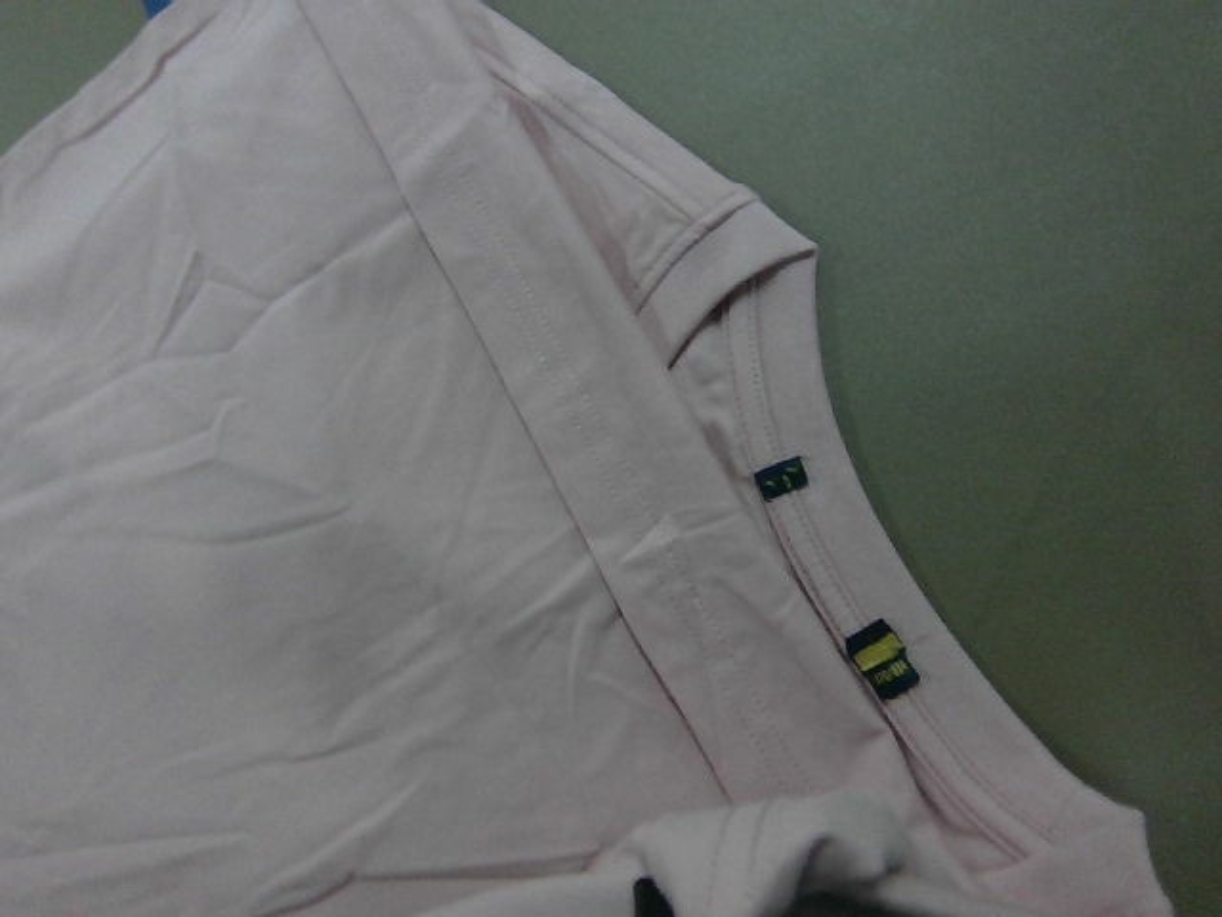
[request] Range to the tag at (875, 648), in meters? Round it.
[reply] 0.22
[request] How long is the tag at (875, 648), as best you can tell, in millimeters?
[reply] 17
